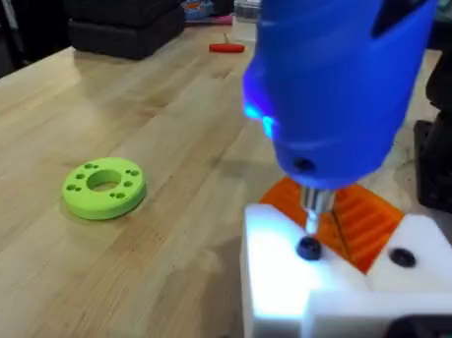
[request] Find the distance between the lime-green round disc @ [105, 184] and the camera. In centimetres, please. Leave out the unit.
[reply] 42.2
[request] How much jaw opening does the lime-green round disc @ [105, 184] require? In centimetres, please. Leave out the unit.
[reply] 8.5
